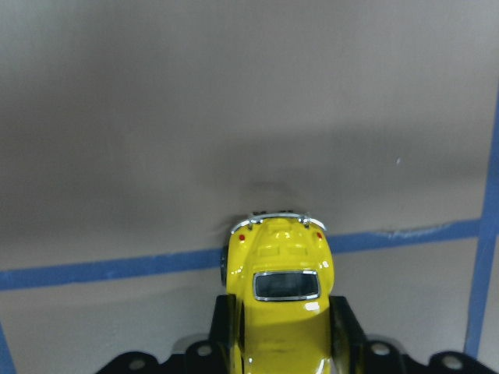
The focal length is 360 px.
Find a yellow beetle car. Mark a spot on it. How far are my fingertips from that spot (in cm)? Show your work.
Where the fingertips would meet: at (279, 317), depth ≈ 16.0 cm
Yellow beetle car: at (277, 269), depth ≈ 14.0 cm
Ahead = object depth - fingertip depth = 14.0 - 16.0 = -2.0 cm
Right of the fingertips ≈ -0.2 cm
Down from the fingertips ≈ -2.6 cm
Straight-line distance = √(ahead² + right² + down²) = √((-2.0)² + (-0.2)² + (-2.6)²) = 3.3 cm
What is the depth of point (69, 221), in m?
0.16
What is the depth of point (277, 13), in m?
0.14
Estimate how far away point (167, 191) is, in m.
0.16
